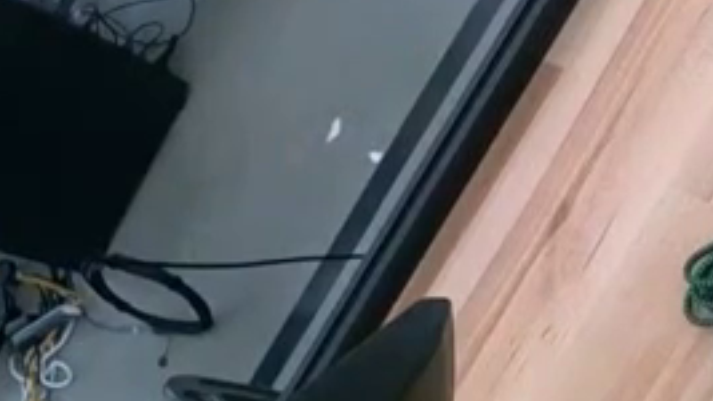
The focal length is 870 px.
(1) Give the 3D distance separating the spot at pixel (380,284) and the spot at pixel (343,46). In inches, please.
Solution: 66.0 in
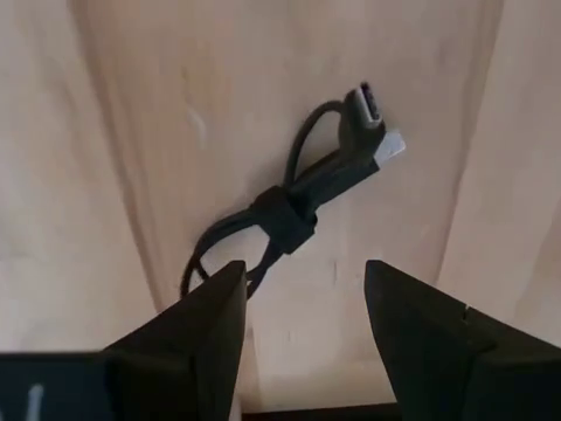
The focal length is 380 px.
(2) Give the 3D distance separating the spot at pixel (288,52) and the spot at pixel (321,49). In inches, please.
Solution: 0.4 in
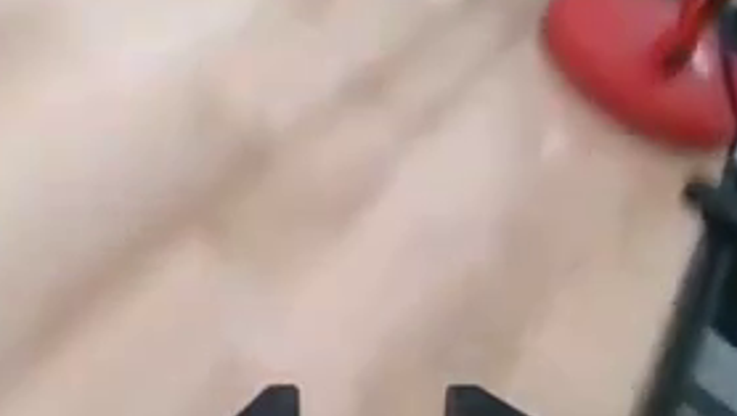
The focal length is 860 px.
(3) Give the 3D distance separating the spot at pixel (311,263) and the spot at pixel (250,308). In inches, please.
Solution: 1.6 in
